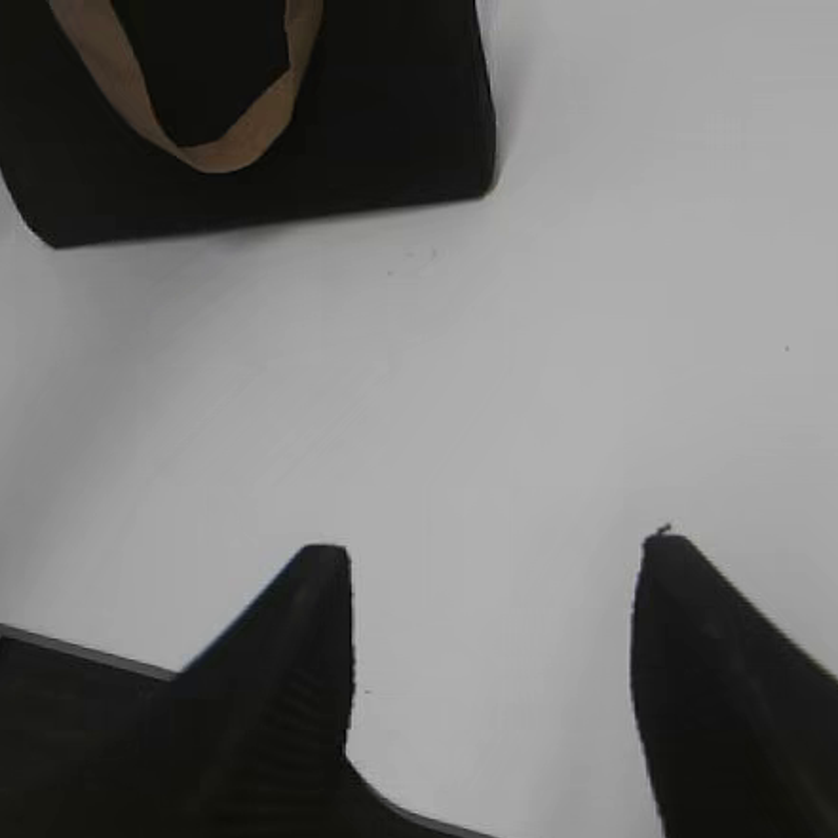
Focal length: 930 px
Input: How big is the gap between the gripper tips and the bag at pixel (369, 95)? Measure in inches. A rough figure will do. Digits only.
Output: 13
